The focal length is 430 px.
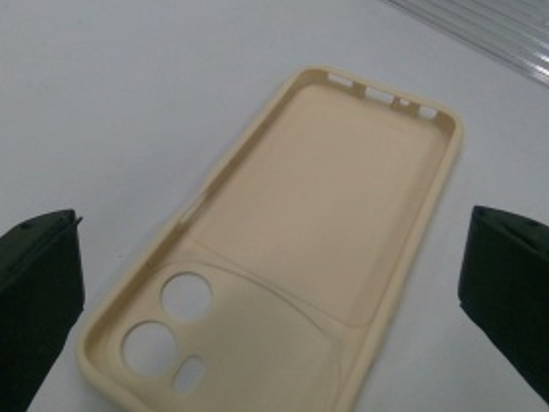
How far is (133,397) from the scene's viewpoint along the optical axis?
13.0cm

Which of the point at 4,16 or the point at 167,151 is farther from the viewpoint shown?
the point at 4,16

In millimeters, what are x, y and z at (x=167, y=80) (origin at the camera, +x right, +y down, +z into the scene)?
(-56, -65, 217)

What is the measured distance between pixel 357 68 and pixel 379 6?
0.062 m

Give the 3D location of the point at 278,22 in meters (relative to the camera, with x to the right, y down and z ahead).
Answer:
(0.002, -0.107, 0.250)

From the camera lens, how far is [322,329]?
147mm

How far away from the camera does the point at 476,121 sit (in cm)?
20.9

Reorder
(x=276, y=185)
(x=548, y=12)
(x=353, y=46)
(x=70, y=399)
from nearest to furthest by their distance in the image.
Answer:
(x=70, y=399)
(x=276, y=185)
(x=353, y=46)
(x=548, y=12)

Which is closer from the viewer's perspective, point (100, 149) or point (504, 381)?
point (504, 381)

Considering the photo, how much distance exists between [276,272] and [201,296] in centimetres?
2.8

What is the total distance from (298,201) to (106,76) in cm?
12.4

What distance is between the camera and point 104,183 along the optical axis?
0.177m

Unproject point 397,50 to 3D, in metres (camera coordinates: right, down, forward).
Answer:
(0.065, -0.084, 0.239)

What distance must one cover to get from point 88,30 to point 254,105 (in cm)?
11.7

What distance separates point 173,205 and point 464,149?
0.129 m

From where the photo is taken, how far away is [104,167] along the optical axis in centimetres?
18.2

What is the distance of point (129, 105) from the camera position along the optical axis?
0.670 feet

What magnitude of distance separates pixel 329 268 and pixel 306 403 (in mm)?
47

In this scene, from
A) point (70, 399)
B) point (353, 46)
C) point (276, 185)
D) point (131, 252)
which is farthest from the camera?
point (353, 46)

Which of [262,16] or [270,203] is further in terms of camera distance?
[262,16]

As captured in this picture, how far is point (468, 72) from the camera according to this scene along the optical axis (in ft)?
0.754

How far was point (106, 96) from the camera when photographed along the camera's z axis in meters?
0.208

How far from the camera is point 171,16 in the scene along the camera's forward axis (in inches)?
9.84
